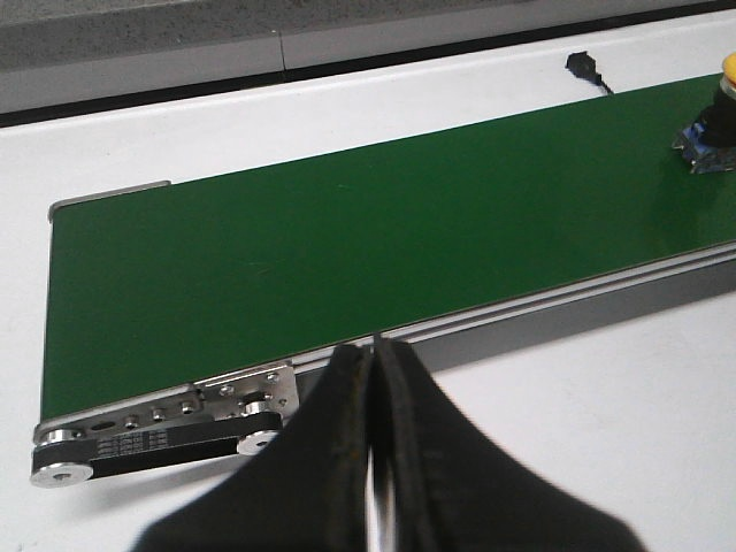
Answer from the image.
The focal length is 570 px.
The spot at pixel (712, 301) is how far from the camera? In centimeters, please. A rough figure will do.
Roughly 41 cm.
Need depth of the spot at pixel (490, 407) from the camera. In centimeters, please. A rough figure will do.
Roughly 36 cm.
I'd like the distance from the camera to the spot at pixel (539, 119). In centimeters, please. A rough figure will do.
Roughly 43 cm.
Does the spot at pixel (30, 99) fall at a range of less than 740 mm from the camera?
Yep.
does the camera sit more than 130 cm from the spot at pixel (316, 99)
Nope.
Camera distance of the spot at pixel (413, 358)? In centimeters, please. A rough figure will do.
Roughly 11 cm.
